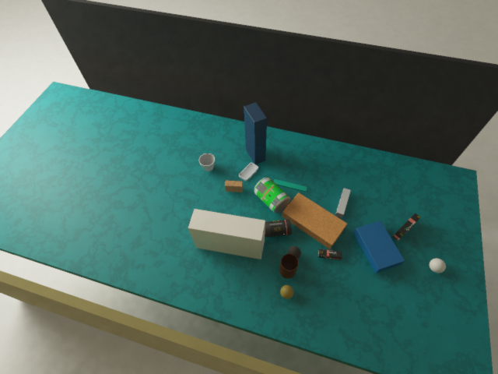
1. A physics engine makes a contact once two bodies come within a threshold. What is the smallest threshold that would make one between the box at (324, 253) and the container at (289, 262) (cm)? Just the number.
8.2
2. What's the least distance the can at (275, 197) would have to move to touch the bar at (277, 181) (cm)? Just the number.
2.3
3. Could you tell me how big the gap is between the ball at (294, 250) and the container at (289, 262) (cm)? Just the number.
0.8
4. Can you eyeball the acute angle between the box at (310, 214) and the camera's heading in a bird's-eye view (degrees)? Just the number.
49
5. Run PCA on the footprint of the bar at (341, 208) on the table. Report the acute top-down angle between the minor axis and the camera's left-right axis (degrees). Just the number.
24
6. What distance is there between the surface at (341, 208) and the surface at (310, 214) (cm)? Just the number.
11.3
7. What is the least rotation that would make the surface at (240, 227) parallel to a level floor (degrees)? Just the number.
0
